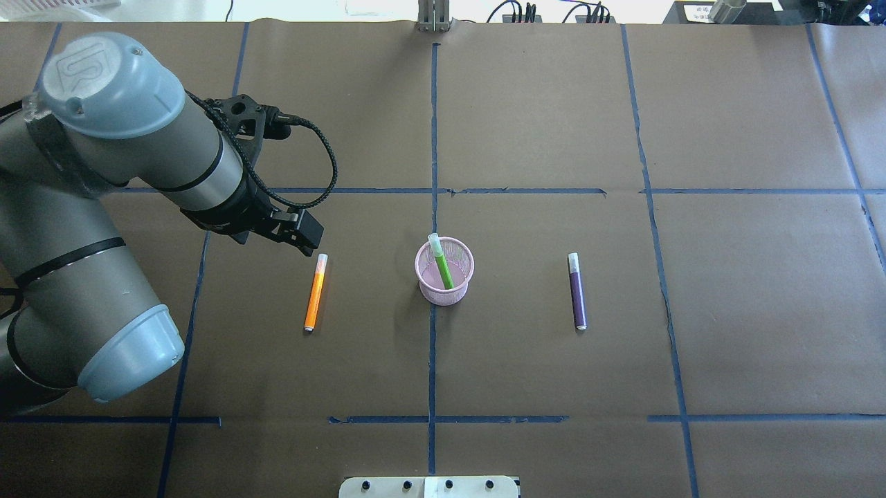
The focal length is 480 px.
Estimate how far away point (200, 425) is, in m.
0.75
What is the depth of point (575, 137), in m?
0.94
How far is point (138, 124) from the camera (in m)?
0.34
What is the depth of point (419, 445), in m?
0.74
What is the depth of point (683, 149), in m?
0.93
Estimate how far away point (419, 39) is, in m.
1.02
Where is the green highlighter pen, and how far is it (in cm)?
(434, 241), 75.6 cm
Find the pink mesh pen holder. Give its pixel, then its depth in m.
(459, 270), 0.832 m
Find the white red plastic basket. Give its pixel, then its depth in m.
(10, 10), 1.141 m
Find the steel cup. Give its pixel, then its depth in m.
(723, 12), 1.075 m
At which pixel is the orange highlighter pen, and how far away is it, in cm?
(321, 263), 84.1 cm
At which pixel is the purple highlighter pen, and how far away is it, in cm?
(578, 296), 81.7 cm
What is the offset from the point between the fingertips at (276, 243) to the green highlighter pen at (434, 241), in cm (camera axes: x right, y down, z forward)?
20.1, -0.5, 13.1
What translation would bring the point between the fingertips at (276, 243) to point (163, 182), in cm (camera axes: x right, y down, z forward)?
-1.3, -4.7, -22.8
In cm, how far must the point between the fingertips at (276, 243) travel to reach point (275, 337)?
23.8
